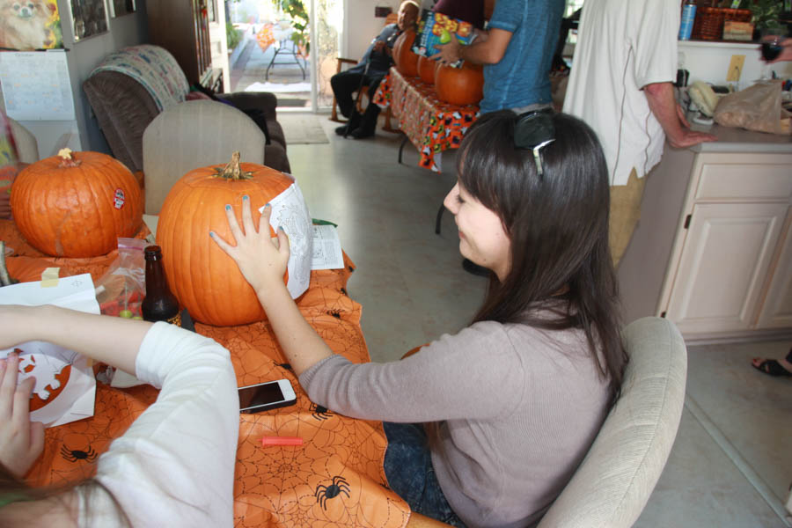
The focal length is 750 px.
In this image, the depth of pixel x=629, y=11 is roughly 115.9in.
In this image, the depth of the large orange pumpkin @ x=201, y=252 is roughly 67.6in.
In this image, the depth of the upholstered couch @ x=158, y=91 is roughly 170.9in.
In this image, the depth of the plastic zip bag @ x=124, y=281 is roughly 67.4in.
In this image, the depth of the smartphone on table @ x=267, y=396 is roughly 61.8in.
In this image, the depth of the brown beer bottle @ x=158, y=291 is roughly 66.0in.
